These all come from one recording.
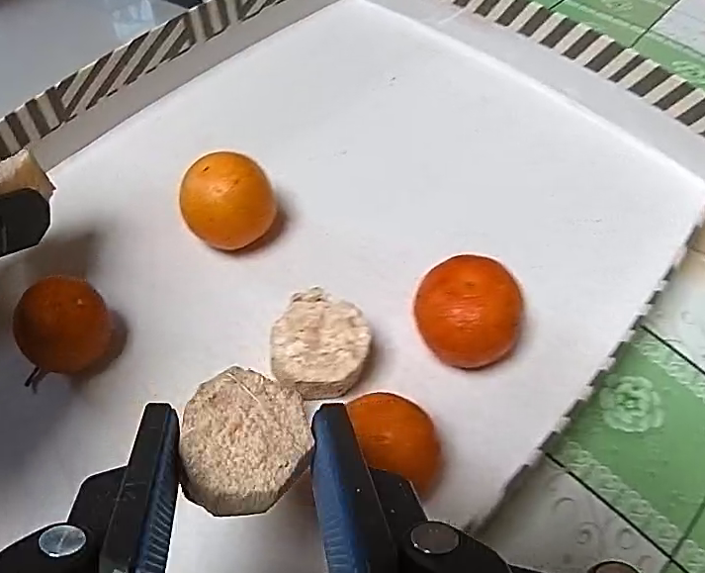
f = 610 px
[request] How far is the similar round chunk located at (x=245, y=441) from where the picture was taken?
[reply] 0.111 meters
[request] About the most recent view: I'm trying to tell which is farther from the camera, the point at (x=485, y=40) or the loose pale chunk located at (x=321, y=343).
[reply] the point at (x=485, y=40)
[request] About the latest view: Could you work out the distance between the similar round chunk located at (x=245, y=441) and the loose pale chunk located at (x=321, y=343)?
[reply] 0.061 meters
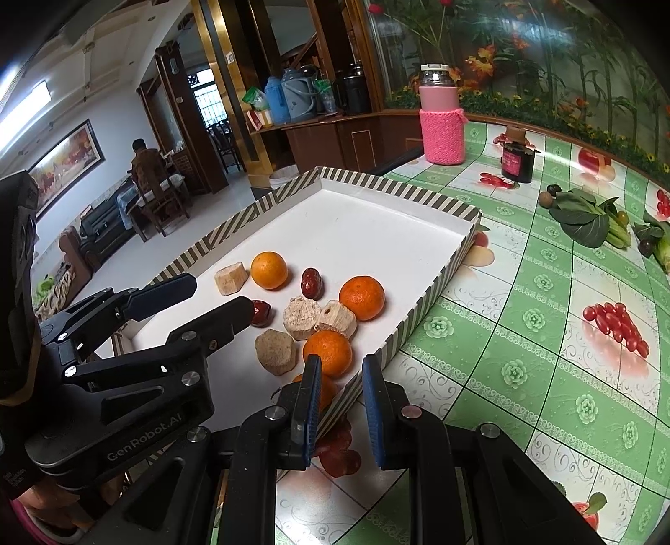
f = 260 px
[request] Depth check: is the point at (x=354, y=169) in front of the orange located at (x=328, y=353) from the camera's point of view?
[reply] no
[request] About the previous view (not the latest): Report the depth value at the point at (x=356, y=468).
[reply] 0.099 meters
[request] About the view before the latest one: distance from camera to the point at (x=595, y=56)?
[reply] 0.235 meters
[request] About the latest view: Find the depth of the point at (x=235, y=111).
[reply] 1.568 meters
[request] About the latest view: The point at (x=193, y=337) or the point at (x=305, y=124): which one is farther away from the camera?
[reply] the point at (x=305, y=124)
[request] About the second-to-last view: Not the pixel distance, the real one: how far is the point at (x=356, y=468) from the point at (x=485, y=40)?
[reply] 0.236 meters
